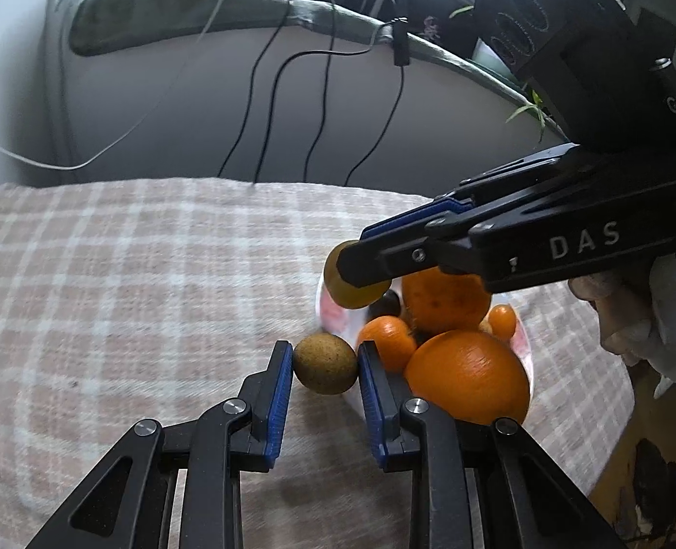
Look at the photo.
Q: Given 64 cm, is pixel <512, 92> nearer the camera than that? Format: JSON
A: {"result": true}
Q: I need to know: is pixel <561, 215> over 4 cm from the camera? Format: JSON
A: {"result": true}
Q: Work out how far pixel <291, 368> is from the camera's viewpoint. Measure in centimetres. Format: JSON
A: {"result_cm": 11.1}
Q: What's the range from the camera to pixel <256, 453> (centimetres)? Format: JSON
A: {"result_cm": 6.4}
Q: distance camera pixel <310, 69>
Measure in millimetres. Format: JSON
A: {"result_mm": 323}
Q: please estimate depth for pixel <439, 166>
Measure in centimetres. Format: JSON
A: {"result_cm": 50.0}
